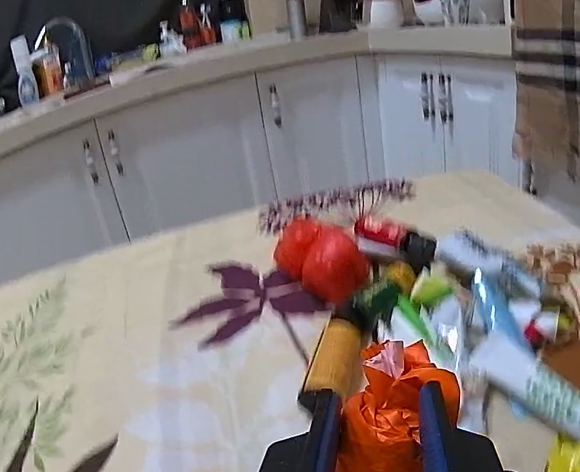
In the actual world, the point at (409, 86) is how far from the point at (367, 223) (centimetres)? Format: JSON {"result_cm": 86}
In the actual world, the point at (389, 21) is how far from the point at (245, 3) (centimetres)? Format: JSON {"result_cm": 60}
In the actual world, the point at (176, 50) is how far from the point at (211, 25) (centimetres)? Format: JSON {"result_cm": 17}
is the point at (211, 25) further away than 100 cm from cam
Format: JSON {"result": true}
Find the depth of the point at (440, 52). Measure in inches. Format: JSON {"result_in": 36}
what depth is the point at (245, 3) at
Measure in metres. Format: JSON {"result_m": 1.59}
